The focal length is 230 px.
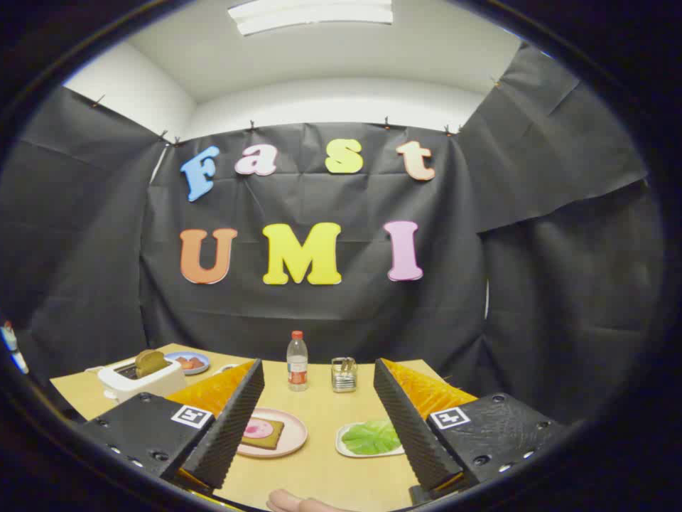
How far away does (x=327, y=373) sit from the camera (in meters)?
0.73

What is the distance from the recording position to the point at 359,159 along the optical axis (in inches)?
42.87

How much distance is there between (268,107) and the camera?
1180 millimetres

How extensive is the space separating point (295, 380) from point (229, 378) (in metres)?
0.58

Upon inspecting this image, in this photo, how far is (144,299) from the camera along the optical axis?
824 millimetres

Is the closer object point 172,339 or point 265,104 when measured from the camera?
point 172,339

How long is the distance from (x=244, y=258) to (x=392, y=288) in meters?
0.70

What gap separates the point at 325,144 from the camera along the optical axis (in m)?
1.09

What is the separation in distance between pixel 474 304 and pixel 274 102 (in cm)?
186.6

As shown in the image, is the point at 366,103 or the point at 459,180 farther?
the point at 366,103

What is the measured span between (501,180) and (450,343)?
92.4cm

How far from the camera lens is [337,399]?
0.54m

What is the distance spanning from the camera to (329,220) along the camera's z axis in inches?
41.37

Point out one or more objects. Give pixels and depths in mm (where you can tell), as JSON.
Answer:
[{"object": "small holder", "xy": [344, 375], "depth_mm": 597}, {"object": "bench", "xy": [322, 469]}, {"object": "pink plate", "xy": [293, 434]}, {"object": "pink round slice", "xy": [256, 429]}, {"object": "toasted slice", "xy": [150, 363], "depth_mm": 302}, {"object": "small white tray", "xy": [343, 447]}]

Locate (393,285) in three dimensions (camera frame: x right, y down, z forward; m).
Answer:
(0.244, 0.154, 1.027)

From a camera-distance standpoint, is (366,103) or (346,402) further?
(366,103)

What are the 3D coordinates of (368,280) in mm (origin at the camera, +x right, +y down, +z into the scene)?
(124, 126, 1023)

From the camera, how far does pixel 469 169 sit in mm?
1052
